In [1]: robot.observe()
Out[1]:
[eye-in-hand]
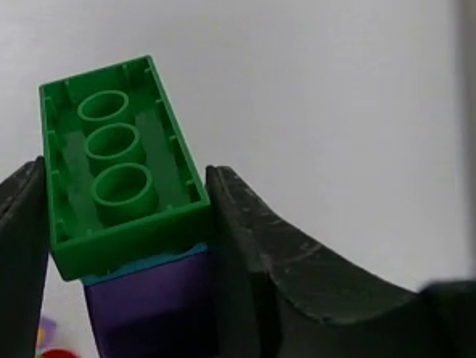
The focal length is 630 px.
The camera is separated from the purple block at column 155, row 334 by 13 centimetres.
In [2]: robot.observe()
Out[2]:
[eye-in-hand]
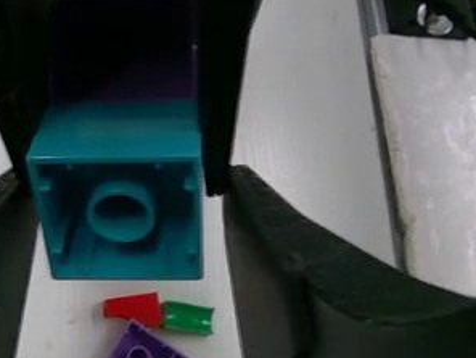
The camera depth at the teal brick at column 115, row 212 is 13 centimetres.
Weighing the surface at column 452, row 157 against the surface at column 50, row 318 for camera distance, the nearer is the surface at column 50, row 318.
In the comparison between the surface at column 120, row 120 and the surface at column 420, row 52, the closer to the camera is the surface at column 120, row 120.
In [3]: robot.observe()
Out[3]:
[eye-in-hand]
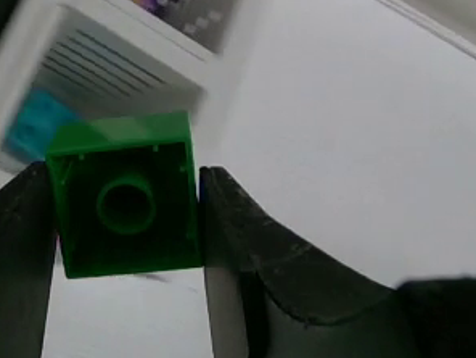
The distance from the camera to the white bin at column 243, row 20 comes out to 30 centimetres.
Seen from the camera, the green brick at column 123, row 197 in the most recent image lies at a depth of 14 centimetres.
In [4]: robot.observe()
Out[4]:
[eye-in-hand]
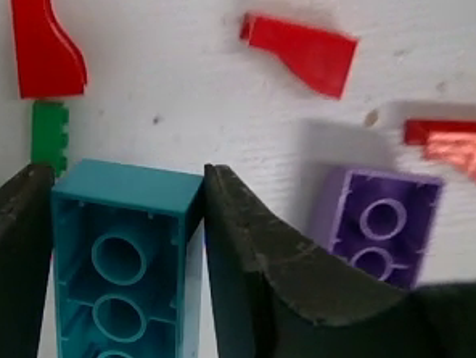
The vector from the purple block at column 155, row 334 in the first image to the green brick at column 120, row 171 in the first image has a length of 3 centimetres.
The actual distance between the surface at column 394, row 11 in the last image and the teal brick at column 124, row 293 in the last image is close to 12 centimetres.
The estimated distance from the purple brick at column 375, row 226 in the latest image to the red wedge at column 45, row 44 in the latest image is 11 centimetres.
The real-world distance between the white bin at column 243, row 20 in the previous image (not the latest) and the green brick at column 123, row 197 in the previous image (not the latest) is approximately 18 centimetres.
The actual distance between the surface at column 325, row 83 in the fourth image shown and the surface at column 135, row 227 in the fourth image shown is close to 8 centimetres.
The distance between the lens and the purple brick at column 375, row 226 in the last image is 20 centimetres.
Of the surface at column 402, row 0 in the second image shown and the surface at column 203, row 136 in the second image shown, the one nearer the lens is the surface at column 203, row 136 in the second image shown.
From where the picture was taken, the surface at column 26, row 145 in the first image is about 32 centimetres away.
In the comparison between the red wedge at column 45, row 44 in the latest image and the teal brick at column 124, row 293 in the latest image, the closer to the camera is the teal brick.
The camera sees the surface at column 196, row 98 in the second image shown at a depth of 13 centimetres.
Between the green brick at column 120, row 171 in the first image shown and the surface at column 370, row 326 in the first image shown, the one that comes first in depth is the surface at column 370, row 326 in the first image shown.
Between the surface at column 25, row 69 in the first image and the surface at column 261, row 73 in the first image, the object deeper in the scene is the surface at column 261, row 73 in the first image.
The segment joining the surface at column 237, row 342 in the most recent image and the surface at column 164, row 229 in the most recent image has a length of 5 centimetres.
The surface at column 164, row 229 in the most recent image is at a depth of 13 centimetres.
